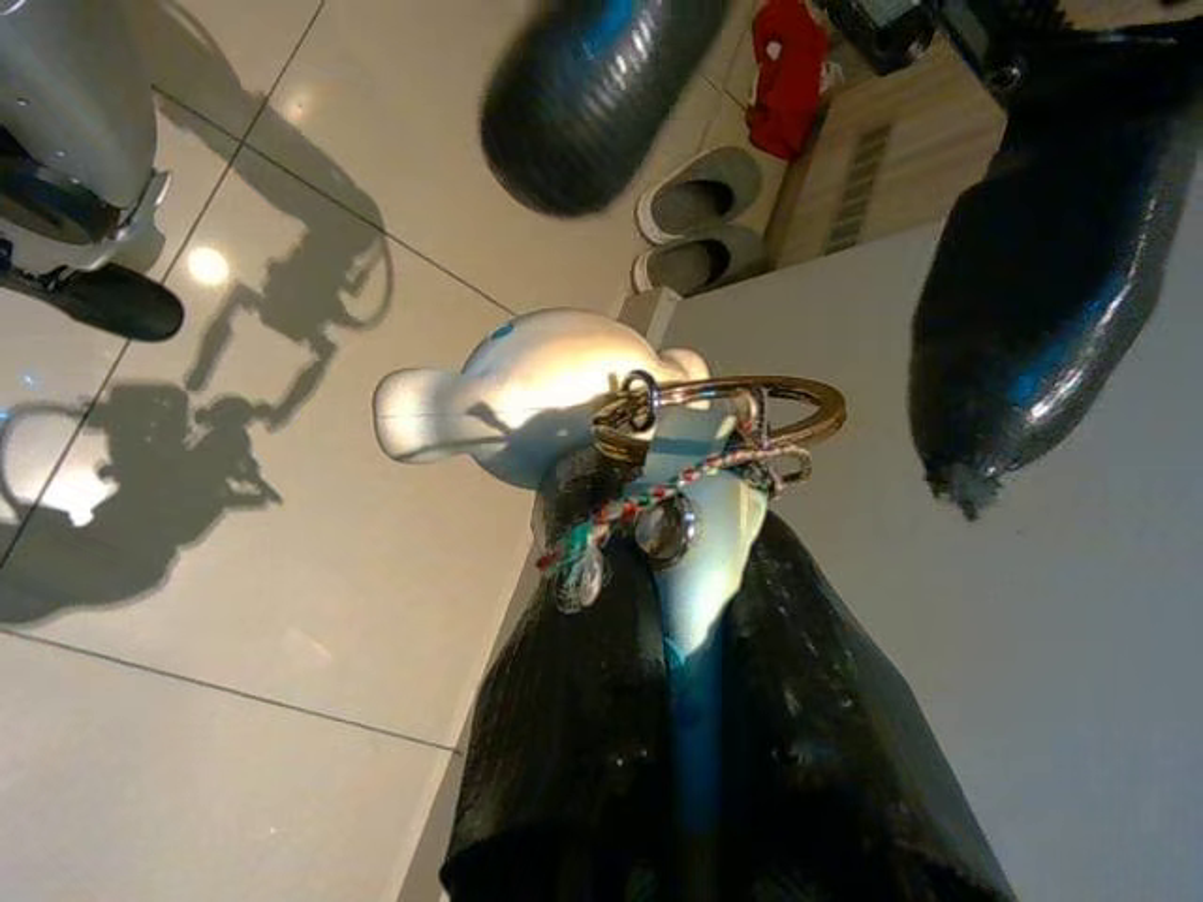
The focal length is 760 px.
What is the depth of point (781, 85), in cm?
109.1
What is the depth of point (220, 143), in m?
0.75
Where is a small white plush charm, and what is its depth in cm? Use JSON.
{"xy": [519, 404], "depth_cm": 10.2}
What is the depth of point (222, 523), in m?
0.73
